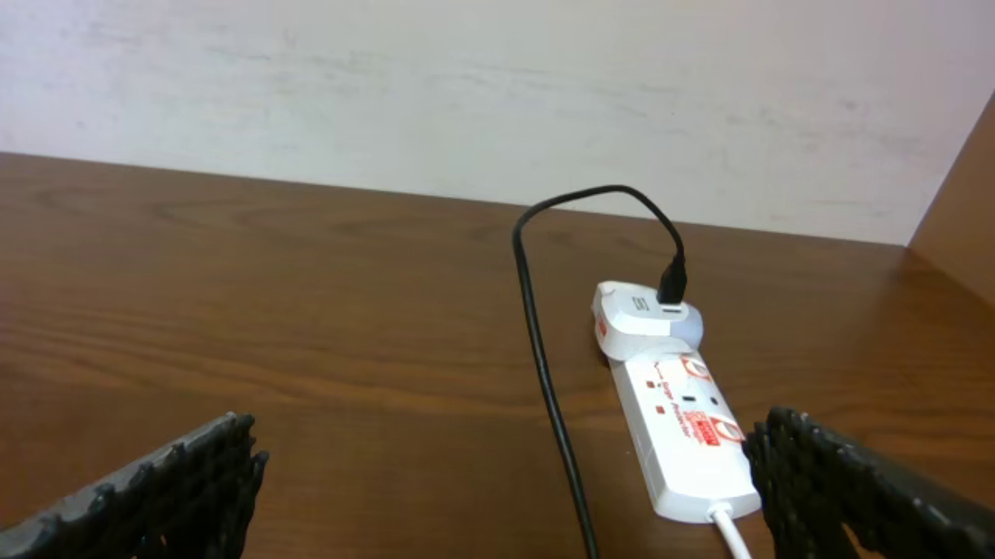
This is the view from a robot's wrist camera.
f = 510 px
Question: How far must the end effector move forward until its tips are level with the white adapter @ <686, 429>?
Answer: The fingertips would draw even with the white adapter @ <686, 429> after a forward move of 0.166 metres.

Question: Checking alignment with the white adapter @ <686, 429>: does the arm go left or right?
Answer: With the gripper as reference, the white adapter @ <686, 429> sits to the right.

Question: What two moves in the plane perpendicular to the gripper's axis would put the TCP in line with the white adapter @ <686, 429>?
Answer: The alignment correction needed for the white adapter @ <686, 429> in the tool frame is 0.115 metres right and 0.138 metres down.

